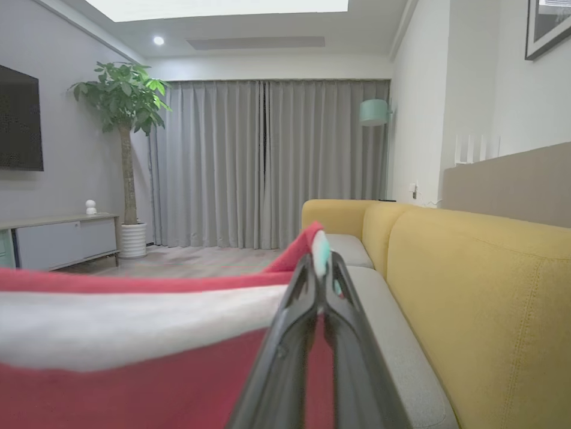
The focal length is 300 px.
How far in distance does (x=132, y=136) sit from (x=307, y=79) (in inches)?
83.22

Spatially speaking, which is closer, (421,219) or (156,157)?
(421,219)

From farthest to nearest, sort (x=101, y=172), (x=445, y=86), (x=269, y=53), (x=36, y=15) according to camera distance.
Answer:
(x=269, y=53) → (x=101, y=172) → (x=36, y=15) → (x=445, y=86)

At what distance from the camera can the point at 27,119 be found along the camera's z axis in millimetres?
2398

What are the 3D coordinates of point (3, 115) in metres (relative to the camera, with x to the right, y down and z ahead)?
(-1.946, -0.683, 2.218)

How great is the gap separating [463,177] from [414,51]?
1545 mm

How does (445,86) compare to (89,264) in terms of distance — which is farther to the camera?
(89,264)

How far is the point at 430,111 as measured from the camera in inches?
72.51

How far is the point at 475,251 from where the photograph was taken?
58.8cm

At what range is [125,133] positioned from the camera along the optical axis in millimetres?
3256

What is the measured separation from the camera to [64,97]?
109.93 inches

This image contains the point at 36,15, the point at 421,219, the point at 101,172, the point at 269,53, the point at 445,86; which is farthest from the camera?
the point at 269,53

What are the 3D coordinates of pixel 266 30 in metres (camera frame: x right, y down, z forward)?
(-0.185, -1.873, 3.195)

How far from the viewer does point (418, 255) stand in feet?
3.086

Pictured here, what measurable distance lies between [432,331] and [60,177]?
10.287 feet

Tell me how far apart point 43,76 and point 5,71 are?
1.263 ft

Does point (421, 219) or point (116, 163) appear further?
point (116, 163)

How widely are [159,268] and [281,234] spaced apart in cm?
145.5

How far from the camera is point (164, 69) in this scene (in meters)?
3.848

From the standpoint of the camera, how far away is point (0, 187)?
7.434ft

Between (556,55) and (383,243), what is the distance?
1.082 meters

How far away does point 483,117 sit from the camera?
5.100 feet

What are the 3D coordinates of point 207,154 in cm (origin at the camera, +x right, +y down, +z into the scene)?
(-95.6, -72.9, 385.0)
